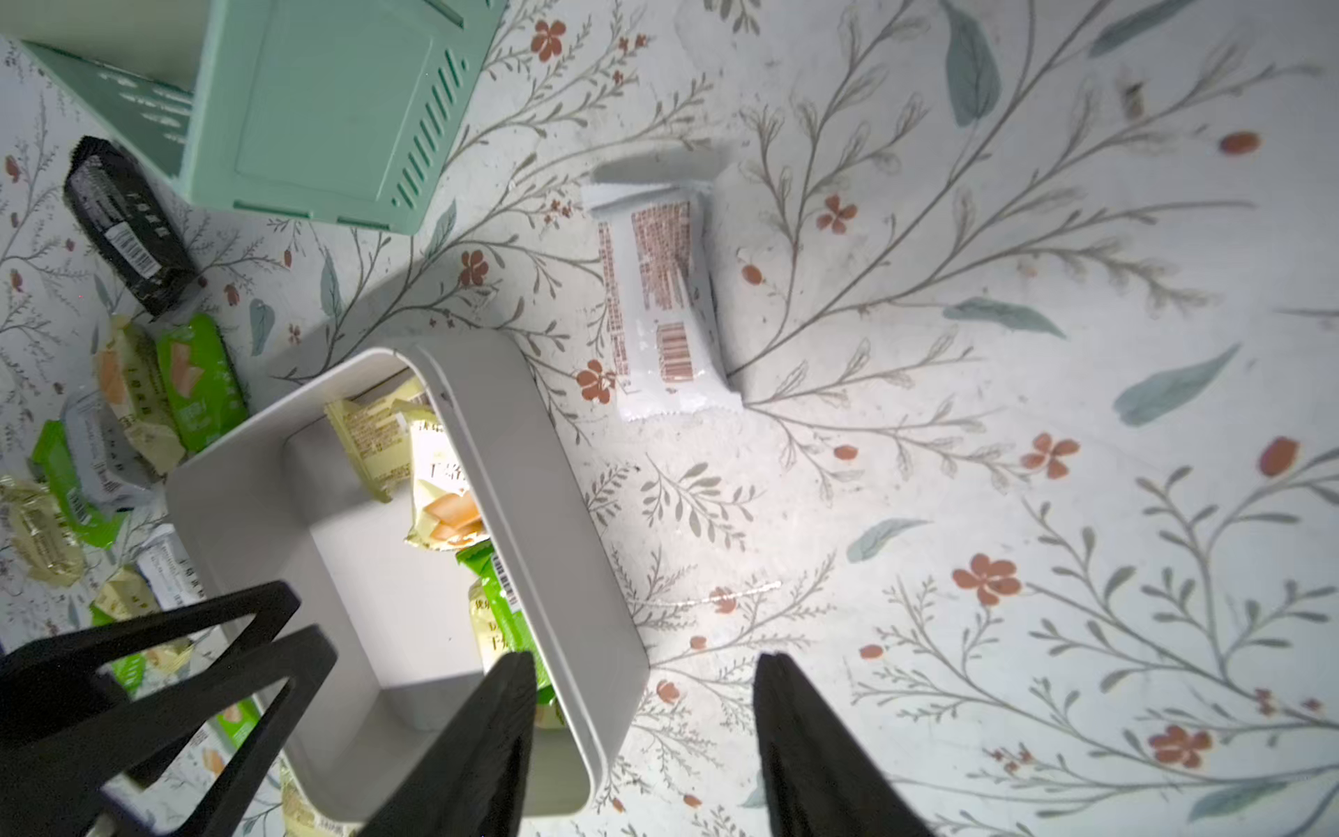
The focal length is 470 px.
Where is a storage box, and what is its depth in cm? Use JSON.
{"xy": [272, 510], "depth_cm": 27.1}
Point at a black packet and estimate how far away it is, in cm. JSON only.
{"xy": [109, 196], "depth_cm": 26.4}
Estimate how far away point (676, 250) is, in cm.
16.6
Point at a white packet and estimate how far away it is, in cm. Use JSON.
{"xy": [648, 216], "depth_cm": 16.8}
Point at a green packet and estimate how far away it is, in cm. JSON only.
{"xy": [206, 402], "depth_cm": 27.7}
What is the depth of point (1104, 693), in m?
0.17
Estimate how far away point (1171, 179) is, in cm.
13.4
